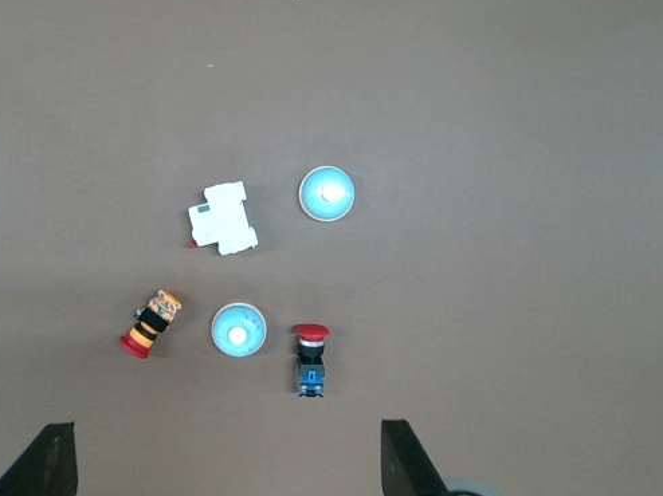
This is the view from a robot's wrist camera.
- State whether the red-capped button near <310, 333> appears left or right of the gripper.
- right
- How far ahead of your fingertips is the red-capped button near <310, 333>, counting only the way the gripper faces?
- 41.5 centimetres
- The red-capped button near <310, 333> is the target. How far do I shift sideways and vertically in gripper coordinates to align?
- right by 7.0 centimetres; down by 9.2 centimetres
